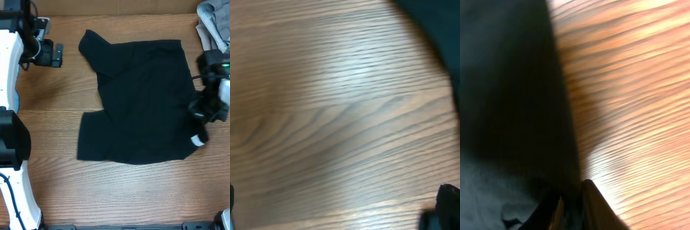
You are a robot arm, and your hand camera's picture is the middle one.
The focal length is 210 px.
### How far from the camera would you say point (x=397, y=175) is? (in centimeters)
Roughly 24.6 centimeters.

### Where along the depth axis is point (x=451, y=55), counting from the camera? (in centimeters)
Roughly 22.9 centimeters.

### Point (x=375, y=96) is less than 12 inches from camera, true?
Yes.

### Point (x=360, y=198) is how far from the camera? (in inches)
Roughly 9.7 inches.

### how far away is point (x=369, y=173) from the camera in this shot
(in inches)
Roughly 9.5 inches.

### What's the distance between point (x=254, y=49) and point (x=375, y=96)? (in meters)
Roughly 0.131 meters.

